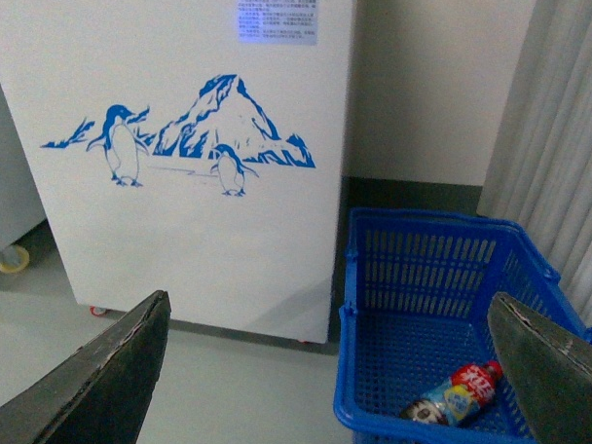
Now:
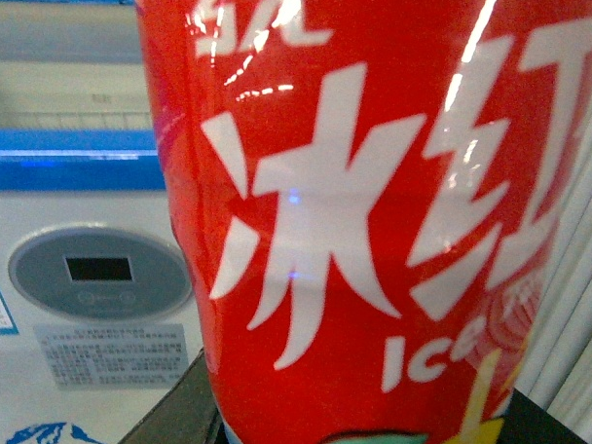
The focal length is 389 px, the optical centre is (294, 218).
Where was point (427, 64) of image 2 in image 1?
out of view
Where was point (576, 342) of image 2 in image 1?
out of view
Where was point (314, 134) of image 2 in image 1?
out of view
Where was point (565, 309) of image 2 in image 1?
out of view
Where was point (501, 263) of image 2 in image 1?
out of view
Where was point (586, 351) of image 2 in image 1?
out of view
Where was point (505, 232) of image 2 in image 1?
out of view
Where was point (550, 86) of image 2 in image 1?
out of view
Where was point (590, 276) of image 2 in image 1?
out of view
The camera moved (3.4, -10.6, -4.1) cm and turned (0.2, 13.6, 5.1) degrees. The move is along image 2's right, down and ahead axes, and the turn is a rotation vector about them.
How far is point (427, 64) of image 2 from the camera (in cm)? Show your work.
In image 1: out of view, so can't triangulate
Depth by eye ≈ 5.2 cm
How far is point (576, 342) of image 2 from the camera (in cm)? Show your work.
In image 1: out of view, so can't triangulate
Depth by eye ≈ 50.3 cm
